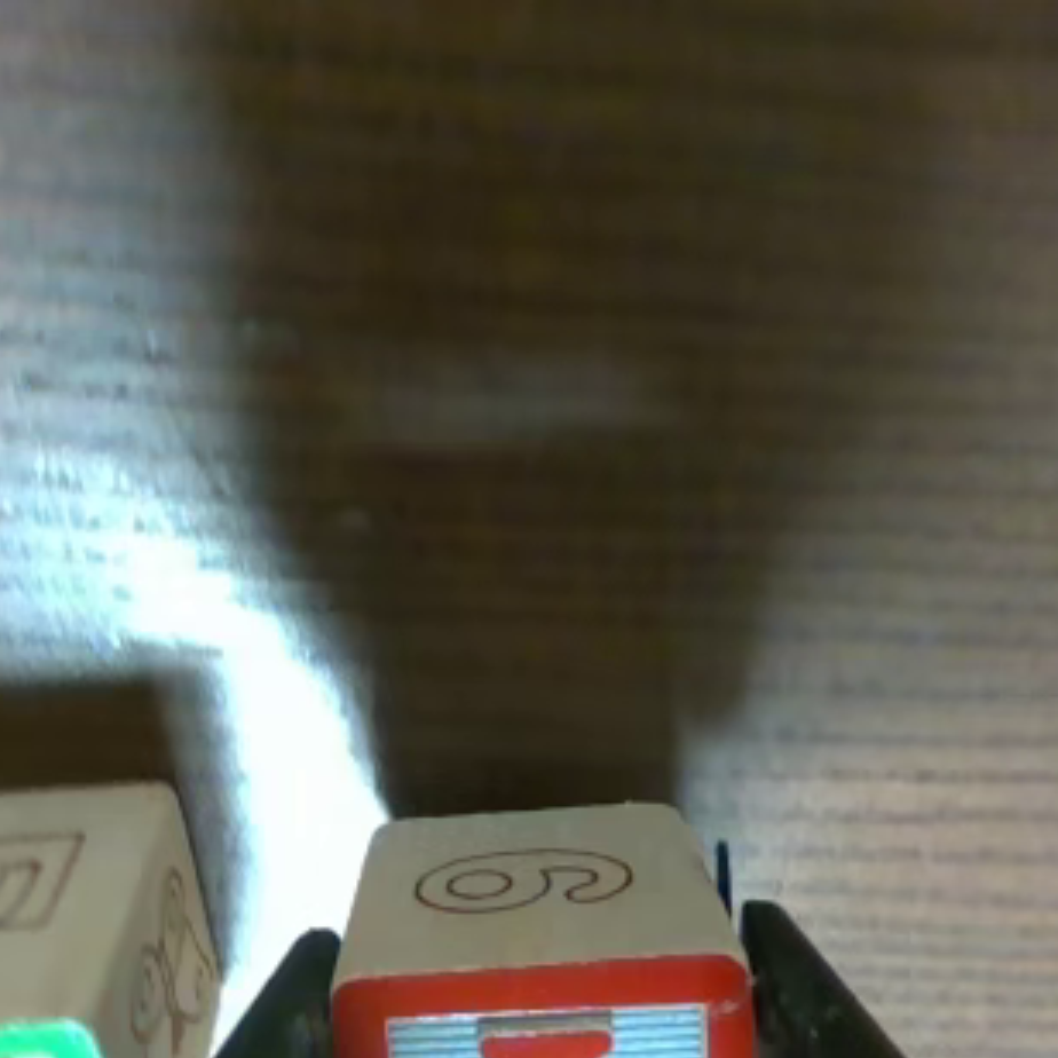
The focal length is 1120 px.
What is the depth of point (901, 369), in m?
0.094
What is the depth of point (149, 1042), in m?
0.095
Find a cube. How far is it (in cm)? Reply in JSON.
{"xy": [544, 1015], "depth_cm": 7.7}
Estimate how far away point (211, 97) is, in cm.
8.2
